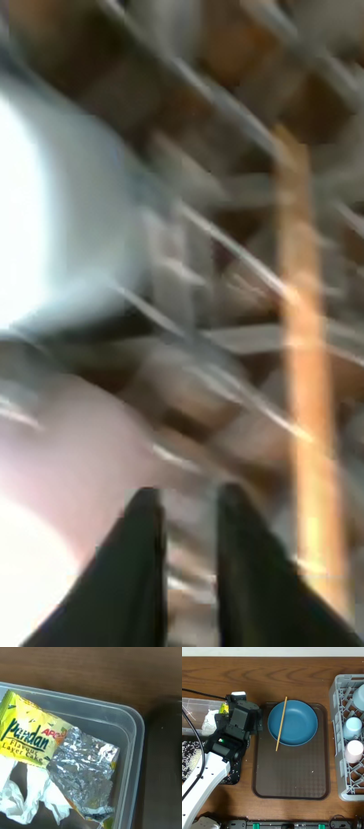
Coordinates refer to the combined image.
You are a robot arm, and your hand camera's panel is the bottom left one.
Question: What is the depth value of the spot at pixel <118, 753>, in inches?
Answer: About 10.1 inches.

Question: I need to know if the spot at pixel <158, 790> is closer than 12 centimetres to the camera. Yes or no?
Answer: No.

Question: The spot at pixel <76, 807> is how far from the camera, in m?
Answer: About 0.213 metres.

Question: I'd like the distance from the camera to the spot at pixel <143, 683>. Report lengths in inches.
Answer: About 13.3 inches.

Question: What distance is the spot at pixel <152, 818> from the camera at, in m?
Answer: About 0.281 metres.

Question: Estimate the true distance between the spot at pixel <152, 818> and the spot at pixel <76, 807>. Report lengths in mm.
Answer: About 107 millimetres.

